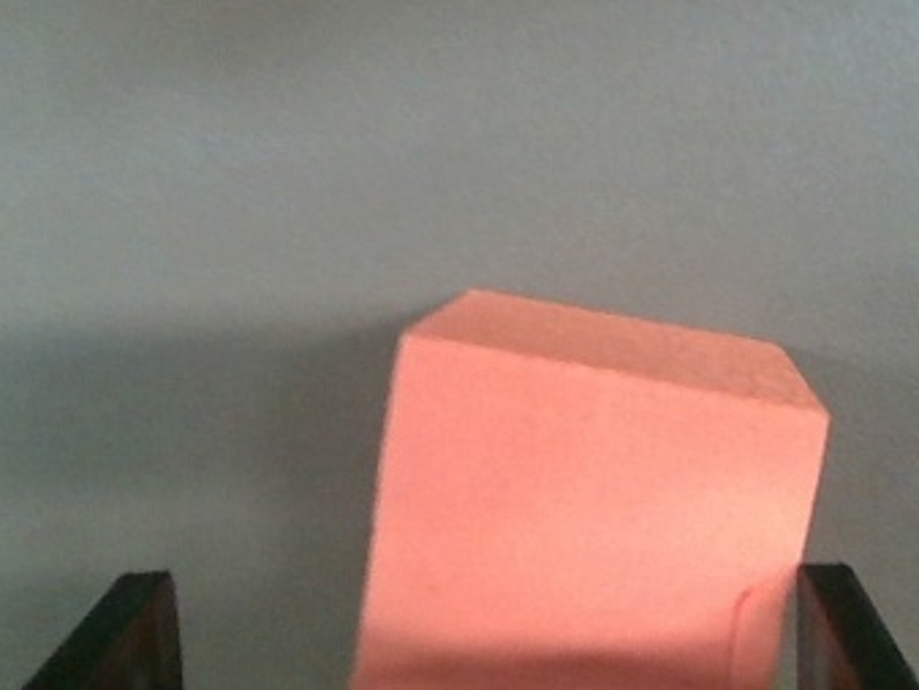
Compared with the jaws, the orange block at (x=599, y=479) is off to the right.
The TCP, moving up or down in the tool frame to center on the orange block at (x=599, y=479), needs to go 0.023 meters up.
